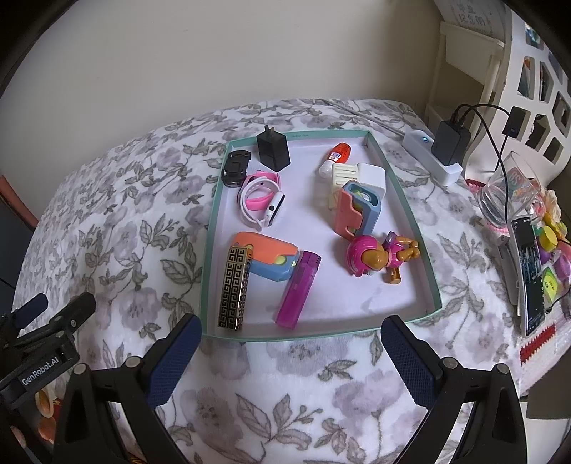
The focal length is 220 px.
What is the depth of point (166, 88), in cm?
38.0
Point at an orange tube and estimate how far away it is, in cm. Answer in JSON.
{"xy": [337, 155], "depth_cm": 28.3}
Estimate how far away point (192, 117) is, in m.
0.457
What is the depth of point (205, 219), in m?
0.279
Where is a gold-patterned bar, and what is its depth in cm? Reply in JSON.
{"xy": [236, 287], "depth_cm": 19.8}
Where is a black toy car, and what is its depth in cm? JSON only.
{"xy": [236, 168], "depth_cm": 27.8}
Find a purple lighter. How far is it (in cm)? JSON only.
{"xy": [298, 291], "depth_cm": 20.7}
